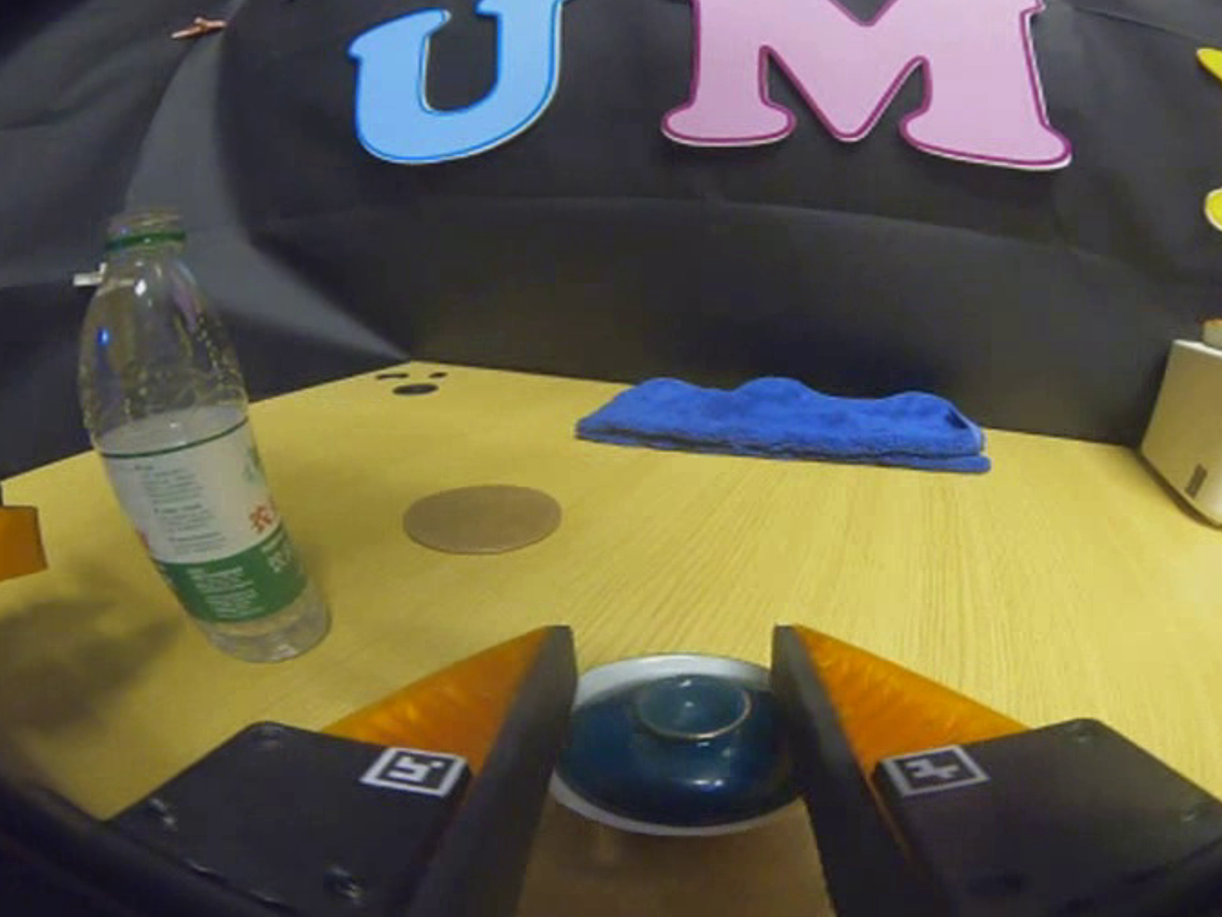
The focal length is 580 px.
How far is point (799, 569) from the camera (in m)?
0.294
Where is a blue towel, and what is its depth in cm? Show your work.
Position in the image: (772, 420)
Endpoints: (605, 404), (982, 433)
Apparent span = √((982 - 605)² + (433 - 404)²) = 378 px
Real span ≈ 33.0 cm
Depth = focal length × real span / apparent span = 580 × 33.0 / 378 = 50.6 cm
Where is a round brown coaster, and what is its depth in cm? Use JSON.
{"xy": [474, 520], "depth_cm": 32.6}
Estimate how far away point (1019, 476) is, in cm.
42.1
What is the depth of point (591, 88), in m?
0.473
